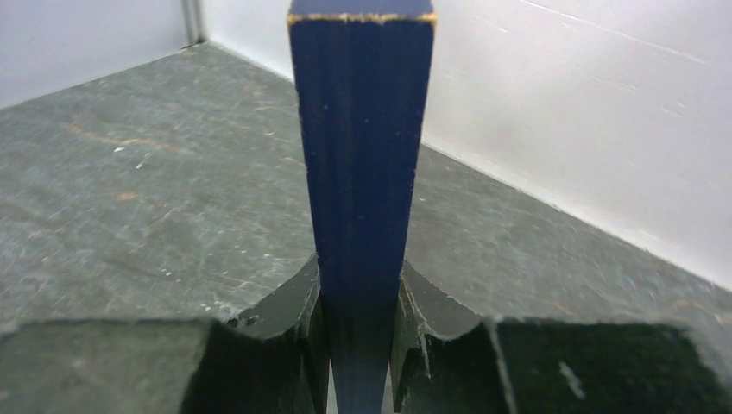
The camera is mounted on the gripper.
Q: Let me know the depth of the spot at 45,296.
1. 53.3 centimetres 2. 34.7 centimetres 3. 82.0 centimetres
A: 2
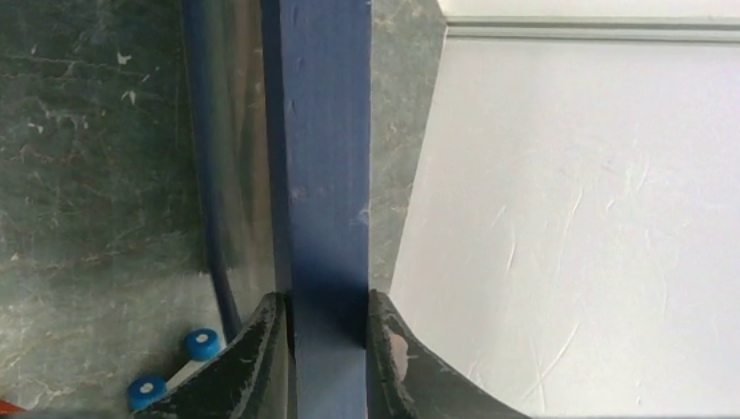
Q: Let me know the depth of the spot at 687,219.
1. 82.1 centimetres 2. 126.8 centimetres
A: 1
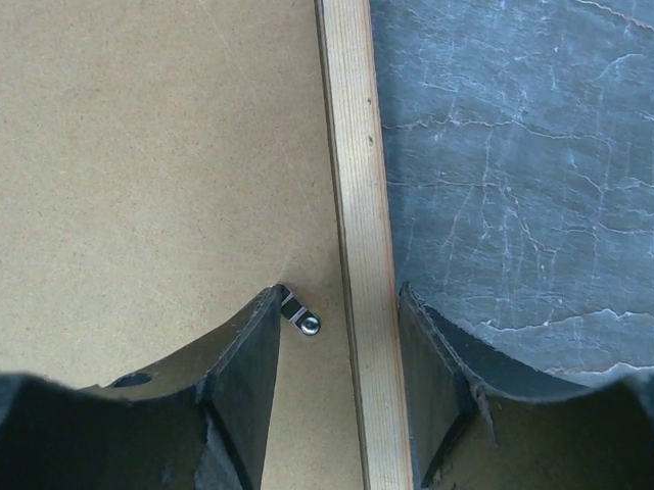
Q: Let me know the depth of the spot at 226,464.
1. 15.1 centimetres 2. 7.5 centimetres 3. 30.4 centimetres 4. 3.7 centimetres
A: 2
